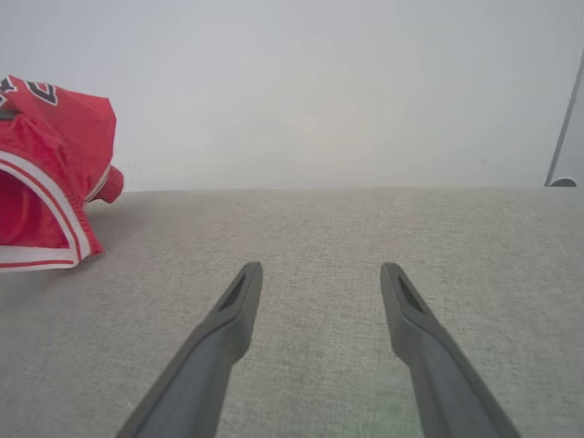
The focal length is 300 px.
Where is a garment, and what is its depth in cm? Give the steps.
Pixel: (8, 182)
Opposite edges: (25, 81), (25, 271)
Size in pixels = 271 - 81 = 190 px
Actual size ≈ 15.5 cm
Distance = focal length * actual size / size in pixels = 300 * 15.5 / 190 = 24.5 cm
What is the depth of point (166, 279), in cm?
23.5
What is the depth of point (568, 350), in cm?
14.3
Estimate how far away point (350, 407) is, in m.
0.137
